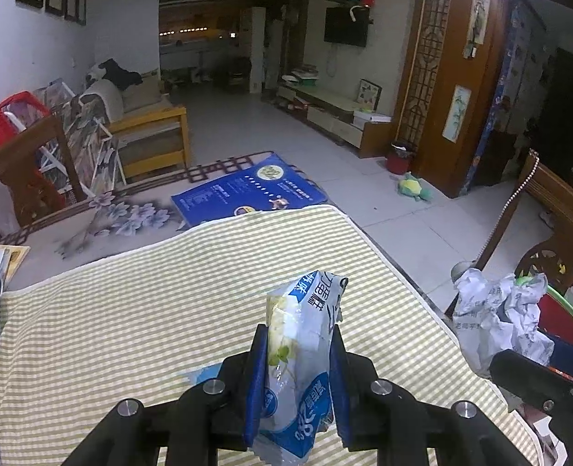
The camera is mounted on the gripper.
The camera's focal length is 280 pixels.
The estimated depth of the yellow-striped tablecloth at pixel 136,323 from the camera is 318 mm.
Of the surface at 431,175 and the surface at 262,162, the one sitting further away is the surface at 431,175.
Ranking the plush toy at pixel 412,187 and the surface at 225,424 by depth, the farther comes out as the plush toy at pixel 412,187.
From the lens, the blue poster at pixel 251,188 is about 557 mm away.
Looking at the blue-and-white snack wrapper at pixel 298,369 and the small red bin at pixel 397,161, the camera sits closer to the blue-and-white snack wrapper.
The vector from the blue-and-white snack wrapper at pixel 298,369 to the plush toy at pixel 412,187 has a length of 2216 mm.
